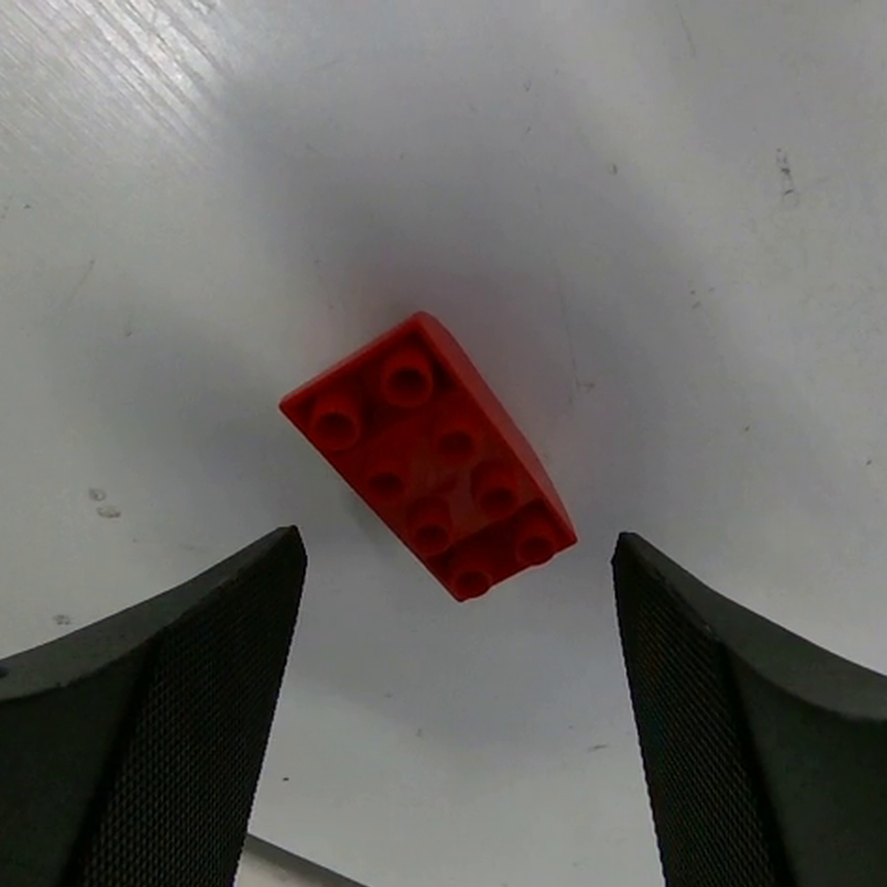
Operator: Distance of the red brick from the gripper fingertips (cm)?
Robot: The gap from the gripper tips to the red brick is around 1.9 centimetres.
